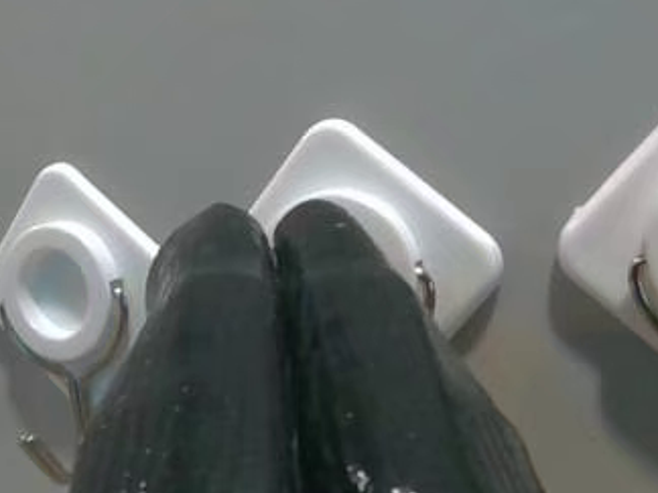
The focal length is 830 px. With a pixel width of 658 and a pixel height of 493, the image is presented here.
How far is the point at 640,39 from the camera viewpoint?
0.131m

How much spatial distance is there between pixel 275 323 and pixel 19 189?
0.418 ft

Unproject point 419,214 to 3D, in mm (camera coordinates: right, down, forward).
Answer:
(14, -6, 142)

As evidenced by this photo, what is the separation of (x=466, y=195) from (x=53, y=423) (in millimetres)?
109

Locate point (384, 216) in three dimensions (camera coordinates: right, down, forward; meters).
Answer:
(0.009, -0.005, 0.142)

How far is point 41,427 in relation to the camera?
19.0cm

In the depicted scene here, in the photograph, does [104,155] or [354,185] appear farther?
[104,155]

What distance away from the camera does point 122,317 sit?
17.0cm

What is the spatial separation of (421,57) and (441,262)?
1.38 inches

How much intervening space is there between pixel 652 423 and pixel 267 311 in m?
0.085

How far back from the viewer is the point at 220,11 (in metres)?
0.158

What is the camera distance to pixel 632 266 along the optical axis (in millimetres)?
131

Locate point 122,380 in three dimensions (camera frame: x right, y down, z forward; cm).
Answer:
(-1.7, 1.1, 6.8)

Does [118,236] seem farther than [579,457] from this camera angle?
Yes

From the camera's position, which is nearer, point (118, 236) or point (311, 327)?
point (311, 327)

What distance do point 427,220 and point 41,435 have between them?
0.108 meters

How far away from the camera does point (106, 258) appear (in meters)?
0.167

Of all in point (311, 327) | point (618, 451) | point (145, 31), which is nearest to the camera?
point (311, 327)

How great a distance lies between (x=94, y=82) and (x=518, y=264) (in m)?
0.094

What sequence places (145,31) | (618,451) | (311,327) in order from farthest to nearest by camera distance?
(145,31) > (618,451) > (311,327)

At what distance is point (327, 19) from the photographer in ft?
0.490

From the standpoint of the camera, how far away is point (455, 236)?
0.141m

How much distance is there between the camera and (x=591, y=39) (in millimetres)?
133
